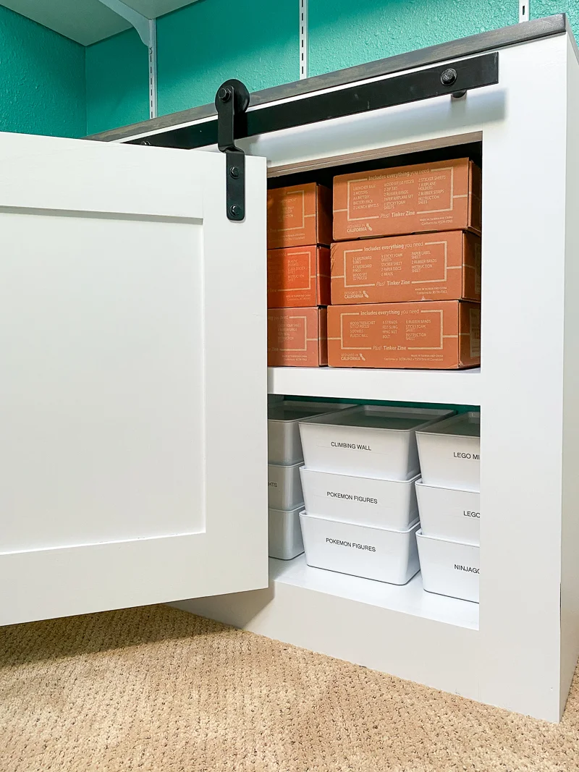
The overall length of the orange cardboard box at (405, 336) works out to 0.3 meters.
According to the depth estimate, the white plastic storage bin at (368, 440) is 1.5 meters from the camera.
